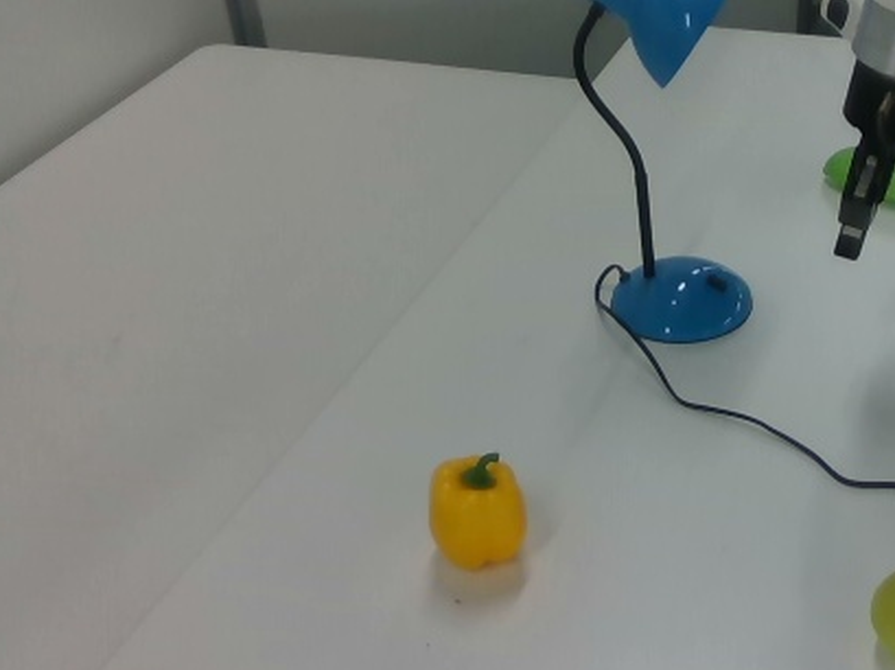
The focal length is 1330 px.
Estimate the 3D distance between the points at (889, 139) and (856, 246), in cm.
12.1
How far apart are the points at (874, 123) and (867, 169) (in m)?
0.038
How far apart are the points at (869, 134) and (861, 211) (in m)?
0.063
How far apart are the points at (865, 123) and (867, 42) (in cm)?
6.6
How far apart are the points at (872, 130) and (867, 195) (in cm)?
5.2
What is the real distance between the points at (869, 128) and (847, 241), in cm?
11.9
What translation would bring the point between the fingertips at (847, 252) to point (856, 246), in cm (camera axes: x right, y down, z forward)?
0.5, -0.4, -1.5
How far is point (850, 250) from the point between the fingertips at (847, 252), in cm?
1.8
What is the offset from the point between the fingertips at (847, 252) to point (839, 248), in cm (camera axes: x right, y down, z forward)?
-1.0, -0.2, -1.5
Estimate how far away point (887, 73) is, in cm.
104.1
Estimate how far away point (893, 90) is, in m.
1.062
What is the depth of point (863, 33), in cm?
103.3
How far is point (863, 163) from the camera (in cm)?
107.6
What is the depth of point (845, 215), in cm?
111.0
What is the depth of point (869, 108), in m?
1.056
